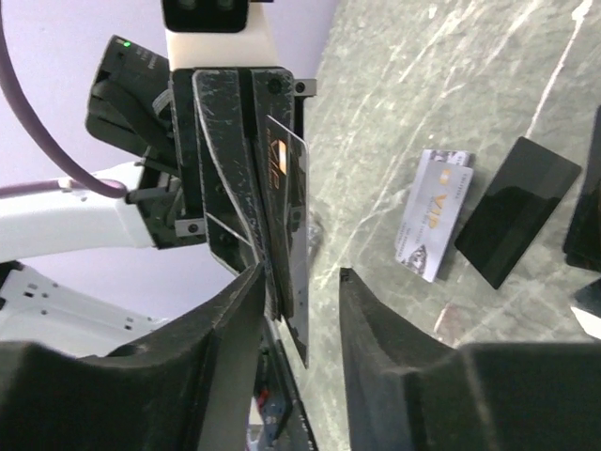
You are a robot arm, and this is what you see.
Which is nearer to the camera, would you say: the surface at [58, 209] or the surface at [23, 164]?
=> surface at [58, 209]
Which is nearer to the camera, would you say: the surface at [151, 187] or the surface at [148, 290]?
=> surface at [151, 187]
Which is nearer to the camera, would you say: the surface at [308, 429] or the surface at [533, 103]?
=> surface at [533, 103]
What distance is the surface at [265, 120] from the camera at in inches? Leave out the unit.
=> 8.0
